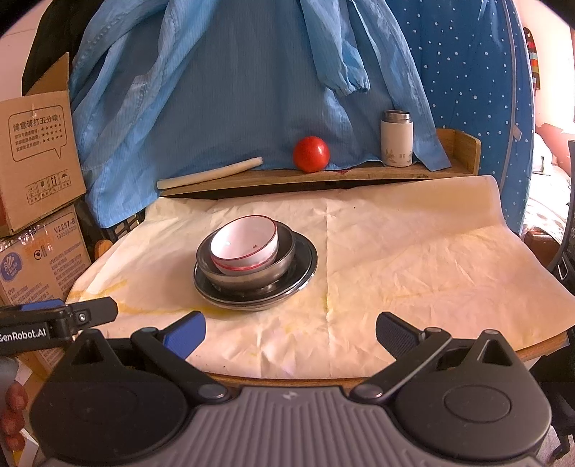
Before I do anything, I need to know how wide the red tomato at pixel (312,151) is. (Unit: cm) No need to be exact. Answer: 7
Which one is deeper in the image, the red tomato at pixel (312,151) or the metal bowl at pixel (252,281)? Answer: red tomato
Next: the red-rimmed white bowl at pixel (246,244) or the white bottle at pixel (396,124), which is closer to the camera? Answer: red-rimmed white bowl
